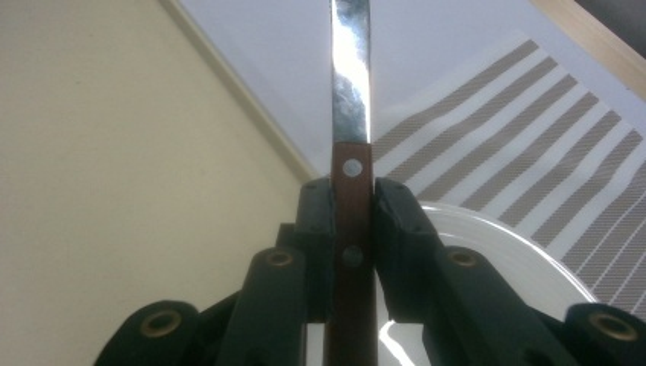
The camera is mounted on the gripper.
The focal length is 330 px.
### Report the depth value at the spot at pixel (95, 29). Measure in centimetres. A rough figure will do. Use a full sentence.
From the viewpoint of this photo, the spot at pixel (95, 29) is 22 centimetres away.

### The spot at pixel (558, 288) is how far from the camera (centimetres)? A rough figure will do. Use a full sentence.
Looking through the camera, the spot at pixel (558, 288) is about 17 centimetres away.

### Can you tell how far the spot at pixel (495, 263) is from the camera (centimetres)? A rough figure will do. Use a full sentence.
From the viewpoint of this photo, the spot at pixel (495, 263) is 18 centimetres away.

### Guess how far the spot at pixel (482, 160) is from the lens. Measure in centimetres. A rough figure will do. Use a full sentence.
Looking through the camera, the spot at pixel (482, 160) is about 24 centimetres away.

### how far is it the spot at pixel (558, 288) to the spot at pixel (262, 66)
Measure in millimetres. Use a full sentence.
As the crow flies, the spot at pixel (558, 288) to the spot at pixel (262, 66) is 227 millimetres.

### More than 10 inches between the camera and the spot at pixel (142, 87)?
No

